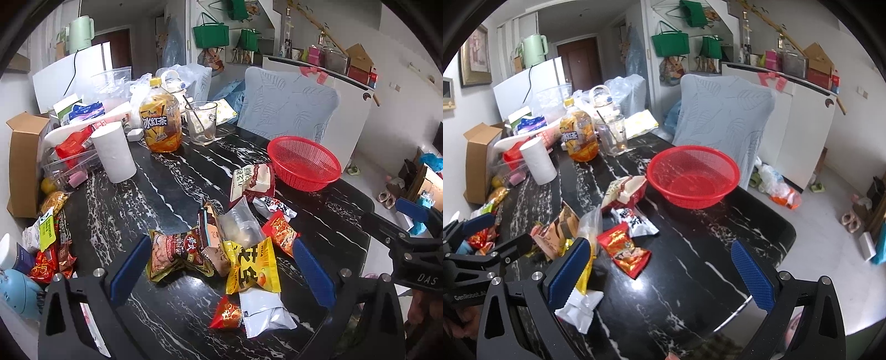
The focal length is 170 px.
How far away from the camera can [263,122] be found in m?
0.708

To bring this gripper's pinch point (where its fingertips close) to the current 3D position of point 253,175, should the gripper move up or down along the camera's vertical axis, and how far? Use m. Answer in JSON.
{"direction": "up", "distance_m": 0.056}

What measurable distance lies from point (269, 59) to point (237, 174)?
1.730 m

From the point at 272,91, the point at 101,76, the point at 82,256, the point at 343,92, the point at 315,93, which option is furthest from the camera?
the point at 343,92

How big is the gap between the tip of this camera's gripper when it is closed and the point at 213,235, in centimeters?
6.4

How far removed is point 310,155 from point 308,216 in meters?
0.190

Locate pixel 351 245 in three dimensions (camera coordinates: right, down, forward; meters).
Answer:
(0.249, 0.110, 0.241)

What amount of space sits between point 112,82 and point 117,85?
0.026m

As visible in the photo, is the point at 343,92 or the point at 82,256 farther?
the point at 343,92

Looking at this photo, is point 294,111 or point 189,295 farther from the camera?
point 294,111

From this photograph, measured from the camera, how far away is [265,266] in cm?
19.1

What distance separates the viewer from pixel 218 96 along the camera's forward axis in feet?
5.268

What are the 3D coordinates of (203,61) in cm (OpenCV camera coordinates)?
(-21.0, -154.2, 164.6)

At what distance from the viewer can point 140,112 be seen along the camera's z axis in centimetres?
35.7

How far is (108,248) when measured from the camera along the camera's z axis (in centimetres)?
23.7

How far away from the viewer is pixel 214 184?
1.163 ft

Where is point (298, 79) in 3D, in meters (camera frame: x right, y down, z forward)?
(0.345, -0.476, 0.585)

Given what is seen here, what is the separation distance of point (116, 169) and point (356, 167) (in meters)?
2.294

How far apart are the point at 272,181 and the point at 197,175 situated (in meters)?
0.166

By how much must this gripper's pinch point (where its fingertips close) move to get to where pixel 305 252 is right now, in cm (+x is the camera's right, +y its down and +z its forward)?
(5.1, 0.4, -4.2)

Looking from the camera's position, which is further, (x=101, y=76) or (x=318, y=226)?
(x=101, y=76)

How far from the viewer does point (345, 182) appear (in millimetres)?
368

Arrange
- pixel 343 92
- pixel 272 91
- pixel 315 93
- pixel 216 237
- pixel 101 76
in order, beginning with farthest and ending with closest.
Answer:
pixel 343 92, pixel 272 91, pixel 315 93, pixel 101 76, pixel 216 237

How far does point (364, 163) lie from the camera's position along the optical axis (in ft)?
5.759

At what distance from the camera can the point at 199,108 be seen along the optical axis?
1.434 ft

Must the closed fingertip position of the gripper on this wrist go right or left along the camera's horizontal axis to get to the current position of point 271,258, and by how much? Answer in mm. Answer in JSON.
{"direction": "right", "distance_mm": 65}

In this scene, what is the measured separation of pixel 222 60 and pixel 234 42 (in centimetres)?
37.4
